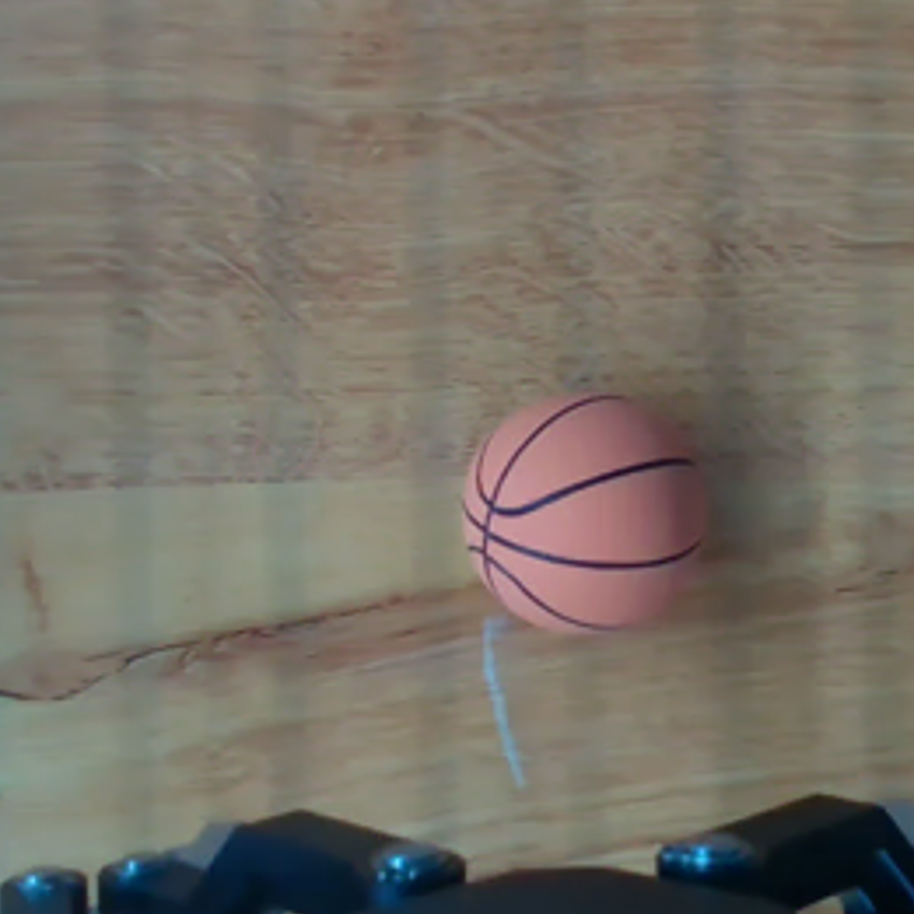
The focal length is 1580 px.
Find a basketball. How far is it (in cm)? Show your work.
Position in the image: (586, 513)
Edge pixels: (464, 514), (705, 514)
Apparent span = 705 − 464 = 241 px
Real span ≈ 5.8 cm
Distance from the camera = focal length × real span ÷ apparent span = 1580 × 5.8 ÷ 241 = 38.0 cm
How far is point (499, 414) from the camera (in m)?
0.42
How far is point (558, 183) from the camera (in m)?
0.42
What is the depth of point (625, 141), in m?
0.42
